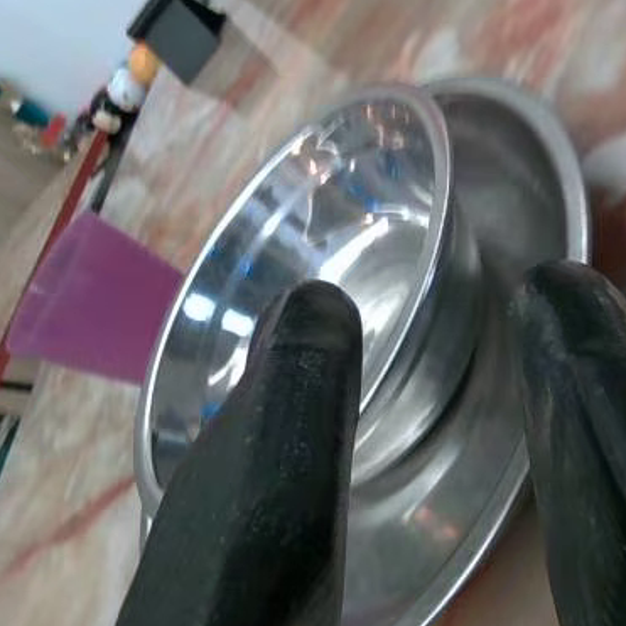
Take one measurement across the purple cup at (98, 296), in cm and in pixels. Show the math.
Real size ≈ 6.5 cm
Edge pixels: (70, 369), (123, 234)
Size in pixels = sqrt((123 - 70)^2 + (369 - 234)^2) = 145 px
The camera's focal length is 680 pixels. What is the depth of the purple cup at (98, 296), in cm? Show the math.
Depth = focal length * real size / size in pixels = 680 * 6.5 / 145 = 30.5 cm
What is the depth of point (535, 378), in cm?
8.8
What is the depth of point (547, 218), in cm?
19.0
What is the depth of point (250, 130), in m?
0.469
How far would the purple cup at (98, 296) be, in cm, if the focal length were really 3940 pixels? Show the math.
Depth = focal length * real size / size in pixels = 3940 * 6.5 / 145 = 176.6 cm
